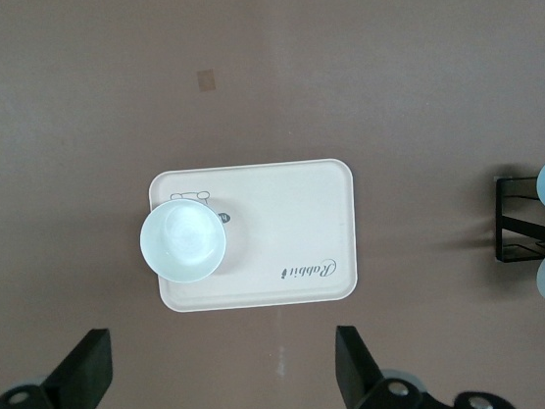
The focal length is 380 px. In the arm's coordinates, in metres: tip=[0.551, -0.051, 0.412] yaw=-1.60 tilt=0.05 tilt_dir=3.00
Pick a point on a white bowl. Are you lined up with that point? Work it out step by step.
White bowl: pixel (181, 237)
Where the gripper would land: (243, 195)
Gap right in the image ≈ -0.094 m
Gap up in the image ≈ -0.060 m
Image right, in the arm's axes = (cos(yaw), sin(yaw)) = (cos(-1.60), sin(-1.60)) = (-0.029, -1.000)
Image up, in the arm's axes = (-sin(yaw), cos(yaw)) = (1.000, -0.029)
Move = gap right × image right + gap up × image up = -0.094 × (-0.029, -1.000) + (-0.060) × (1.000, -0.029) = (-0.057, 0.096) m
Goal = tip + move = (0.551, -0.051) + (-0.057, 0.096) = (0.494, 0.045) m
Length of the move = √((-0.057)² + 0.096²) = 0.112 m
Lined up (within 0.02 m)? 0.112 ≥ 0.02, so no
